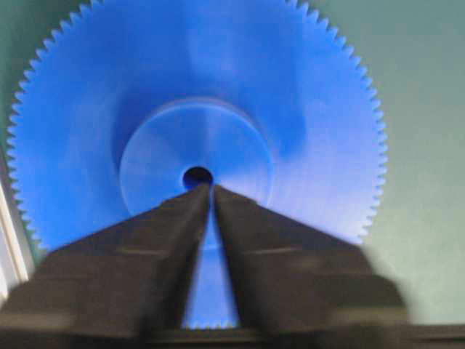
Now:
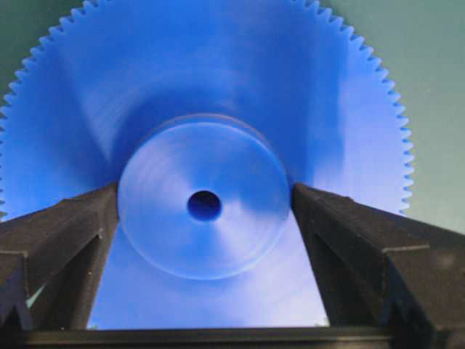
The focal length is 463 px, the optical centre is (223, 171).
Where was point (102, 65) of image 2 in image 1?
[99, 60]
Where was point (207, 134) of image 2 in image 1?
[194, 114]
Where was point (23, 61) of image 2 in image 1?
[30, 62]
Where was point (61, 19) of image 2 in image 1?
[61, 23]
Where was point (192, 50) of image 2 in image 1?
[176, 42]
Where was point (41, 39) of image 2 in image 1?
[44, 41]
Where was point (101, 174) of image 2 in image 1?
[104, 160]
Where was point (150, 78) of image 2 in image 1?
[141, 69]
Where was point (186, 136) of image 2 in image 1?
[176, 117]
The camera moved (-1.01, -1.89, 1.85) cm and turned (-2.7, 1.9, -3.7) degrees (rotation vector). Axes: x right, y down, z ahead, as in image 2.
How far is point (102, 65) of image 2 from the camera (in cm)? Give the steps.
Same point in image 1: (99, 60)
Lens distortion: small
Corrected for the turn = (99, 60) rotated by (2.7, -1.9, 3.7) degrees = (89, 27)
Shift in y = 27 - 65 = -38 px
Pixels from centre = 27 - 171 = -144 px
Depth = (focal length · move down - pixels from centre · move ahead) / shift = (463 · (-1.89) - (-144) · 1.85) / (-38) = (-875.07 - (-266.4)) / (-38) = -608.67 / (-38) = 16.0 cm
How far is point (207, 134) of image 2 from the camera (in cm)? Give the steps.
Same point in image 1: (194, 114)
Lens distortion: small
Corrected for the turn = (194, 114) rotated by (2.7, -1.9, 3.7) degrees = (183, 89)
Shift in y = 89 - 134 = -45 px
Pixels from centre = 89 - 171 = -82 px
Depth = (focal length · move down - pixels from centre · move ahead) / shift = (463 · (-1.89) - (-82) · 1.85) / (-45) = (-875.07 - (-151.7)) / (-45) = -723.37 / (-45) = 16.1 cm
